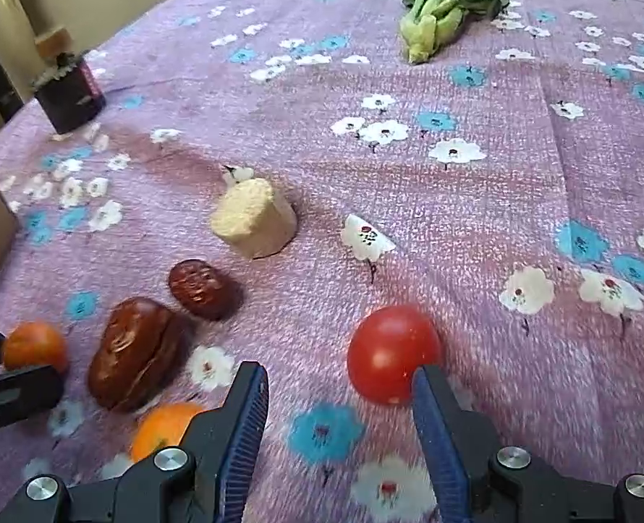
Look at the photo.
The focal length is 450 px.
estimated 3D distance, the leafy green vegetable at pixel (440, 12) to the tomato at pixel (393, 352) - 28.0 centimetres.
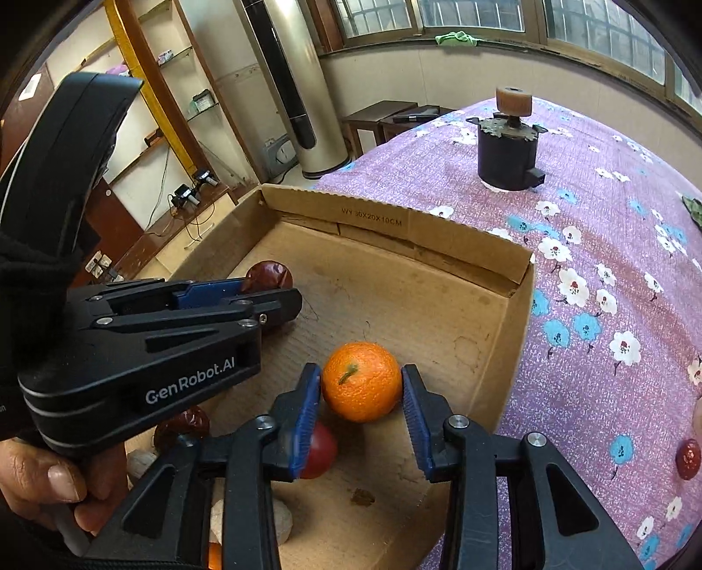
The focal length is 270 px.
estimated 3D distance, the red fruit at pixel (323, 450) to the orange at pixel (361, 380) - 3.5 centimetres.
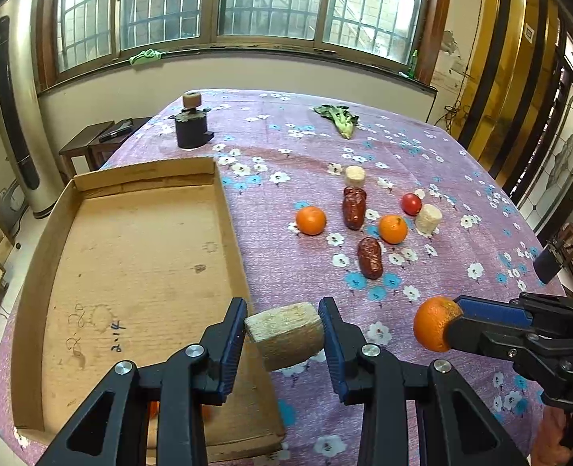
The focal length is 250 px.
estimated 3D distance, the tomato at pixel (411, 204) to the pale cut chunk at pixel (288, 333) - 28.5 centimetres.
